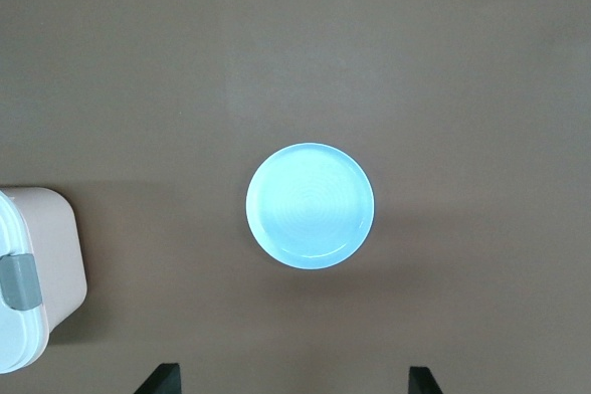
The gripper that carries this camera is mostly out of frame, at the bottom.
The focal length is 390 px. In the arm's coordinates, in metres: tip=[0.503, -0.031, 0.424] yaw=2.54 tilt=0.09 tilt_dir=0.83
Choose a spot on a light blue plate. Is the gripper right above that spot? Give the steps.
Light blue plate: pixel (310, 205)
Going straight down, the gripper lands at: (317, 215)
Offset right in the image ≈ -0.011 m
Offset up in the image ≈ 0.016 m
Image right, in the arm's axes = (cos(yaw), sin(yaw)) = (cos(2.54), sin(2.54)) = (-0.824, 0.566)
Image up, in the arm's axes = (-sin(yaw), cos(yaw)) = (-0.566, -0.824)
Move = offset right * image right + offset up * image up = -0.011 * (-0.824, 0.566) + 0.016 * (-0.566, -0.824) = (0.000, -0.019) m
Target = tip + move = (0.503, -0.031) + (0.000, -0.019) = (0.503, -0.050) m
Distance to move = sqrt(0.000^2 + (-0.019)^2) = 0.019 m
Lined up (within 0.02 m)? 0.019 < 0.02, so yes
